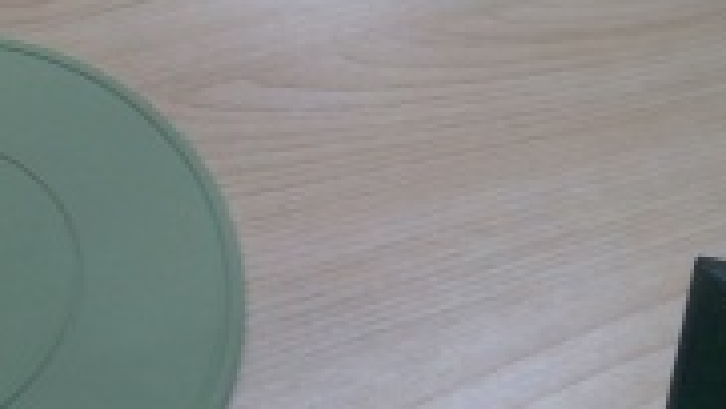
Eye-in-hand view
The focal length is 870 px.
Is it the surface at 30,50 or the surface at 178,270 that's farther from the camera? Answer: the surface at 30,50
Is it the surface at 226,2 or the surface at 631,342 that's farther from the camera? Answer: the surface at 226,2
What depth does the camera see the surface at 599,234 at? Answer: about 24.6 cm
